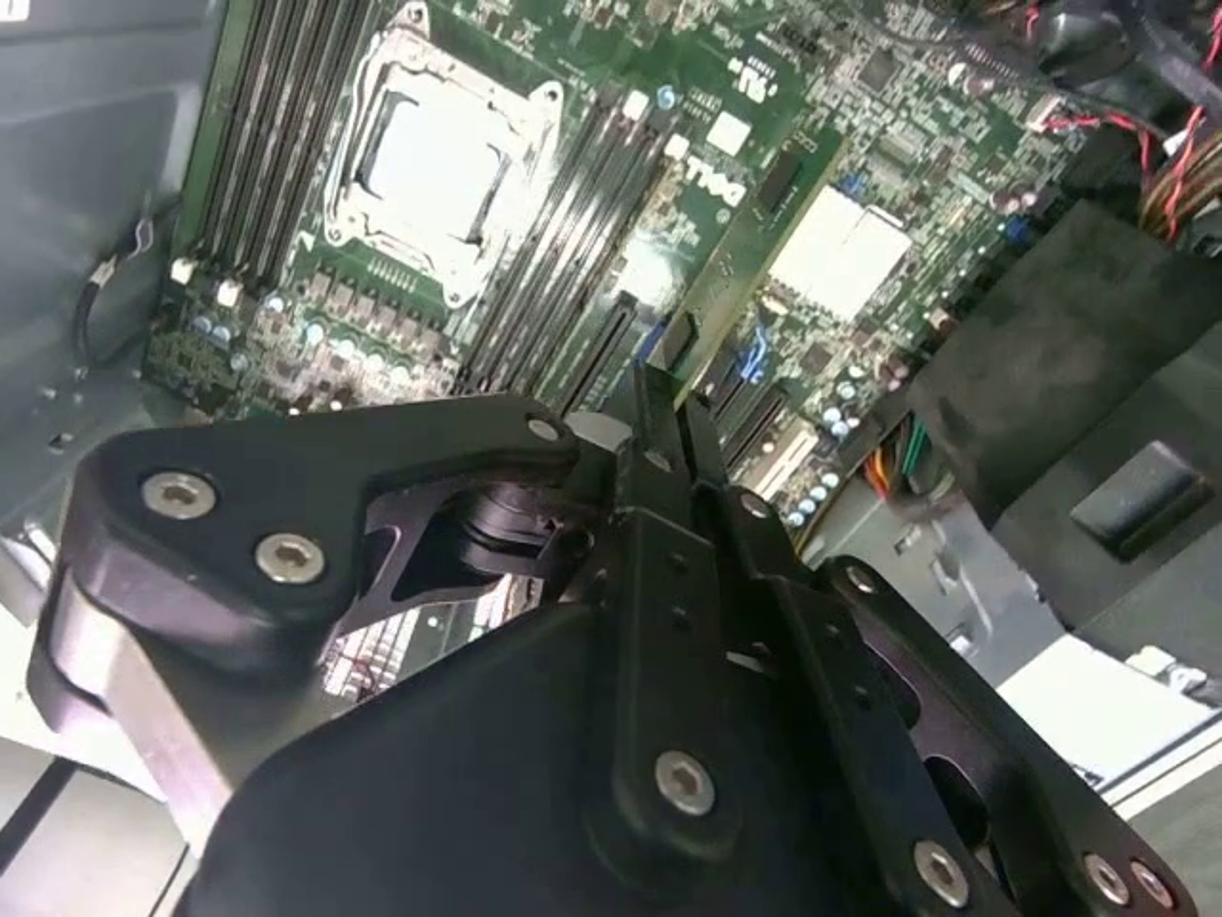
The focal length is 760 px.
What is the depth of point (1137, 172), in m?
0.26
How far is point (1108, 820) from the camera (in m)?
0.09
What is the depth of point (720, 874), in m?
0.06
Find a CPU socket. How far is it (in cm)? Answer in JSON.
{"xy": [440, 176], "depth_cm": 30.0}
